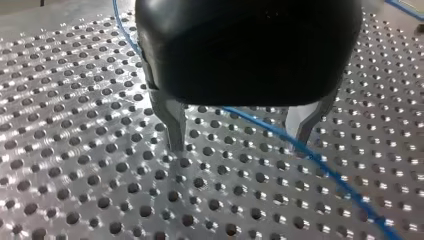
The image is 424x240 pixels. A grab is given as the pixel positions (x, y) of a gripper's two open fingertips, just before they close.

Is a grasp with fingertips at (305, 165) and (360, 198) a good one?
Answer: No

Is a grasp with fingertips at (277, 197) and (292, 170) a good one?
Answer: No

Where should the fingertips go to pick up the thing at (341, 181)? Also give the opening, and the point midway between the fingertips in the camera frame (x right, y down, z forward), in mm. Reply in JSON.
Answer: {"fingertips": [[315, 206], [347, 159]], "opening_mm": 50, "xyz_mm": [82, 37, 215]}

